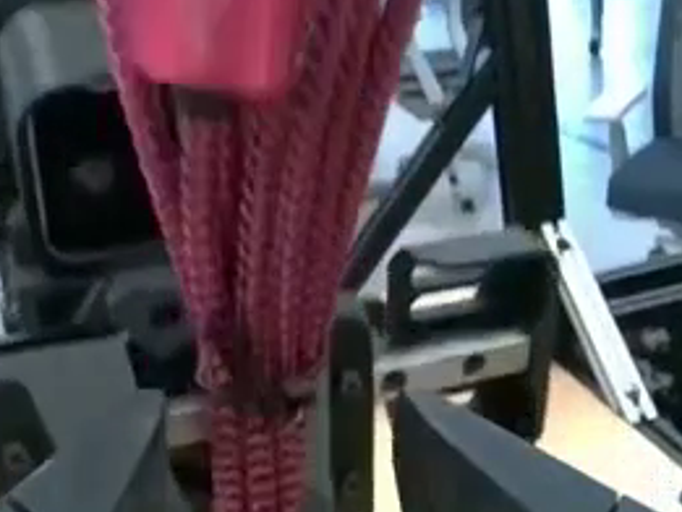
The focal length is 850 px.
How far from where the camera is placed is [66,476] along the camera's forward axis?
0.248 feet

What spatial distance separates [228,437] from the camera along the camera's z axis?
0.105 m

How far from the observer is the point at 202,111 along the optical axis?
0.085 meters

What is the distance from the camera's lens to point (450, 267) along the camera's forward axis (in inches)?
7.75

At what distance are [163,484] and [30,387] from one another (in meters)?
0.068

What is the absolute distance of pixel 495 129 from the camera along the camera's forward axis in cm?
63.8

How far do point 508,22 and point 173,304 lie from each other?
1.547ft

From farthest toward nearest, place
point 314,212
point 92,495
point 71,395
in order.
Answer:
1. point 71,395
2. point 314,212
3. point 92,495

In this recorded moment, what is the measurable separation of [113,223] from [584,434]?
479mm

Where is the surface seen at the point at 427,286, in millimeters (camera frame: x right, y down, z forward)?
(19, 7, 198)

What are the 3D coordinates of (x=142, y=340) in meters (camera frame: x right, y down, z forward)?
(-0.044, 0.019, 0.181)

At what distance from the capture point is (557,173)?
65.3 centimetres

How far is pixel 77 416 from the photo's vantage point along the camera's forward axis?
15.0 cm

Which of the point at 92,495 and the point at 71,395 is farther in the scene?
the point at 71,395

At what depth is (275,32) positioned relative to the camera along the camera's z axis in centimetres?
8.0

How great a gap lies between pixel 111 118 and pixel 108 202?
0.064 feet

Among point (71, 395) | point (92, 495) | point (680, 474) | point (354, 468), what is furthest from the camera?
point (680, 474)

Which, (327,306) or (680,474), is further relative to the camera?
(680,474)

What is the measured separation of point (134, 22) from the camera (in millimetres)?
81

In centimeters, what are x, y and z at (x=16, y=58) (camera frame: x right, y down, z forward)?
(-7.3, -4.5, 18.2)

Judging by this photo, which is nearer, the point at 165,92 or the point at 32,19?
the point at 165,92

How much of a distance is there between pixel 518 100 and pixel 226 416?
55.0 centimetres

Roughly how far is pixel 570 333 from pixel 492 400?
1.518 feet
